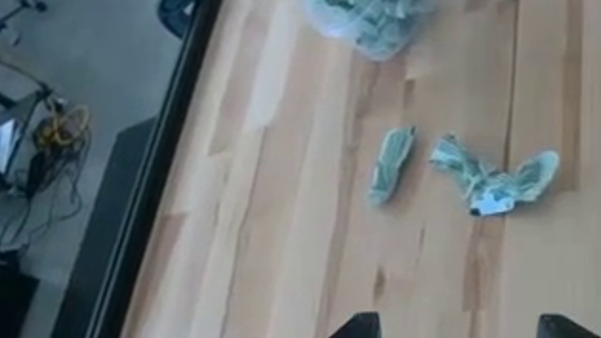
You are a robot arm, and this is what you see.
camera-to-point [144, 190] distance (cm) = 60.9
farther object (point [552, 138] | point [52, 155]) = point [52, 155]
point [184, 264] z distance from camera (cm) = 53.5
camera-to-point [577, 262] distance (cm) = 29.4
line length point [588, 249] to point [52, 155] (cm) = 318.9
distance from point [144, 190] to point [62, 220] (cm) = 238.6
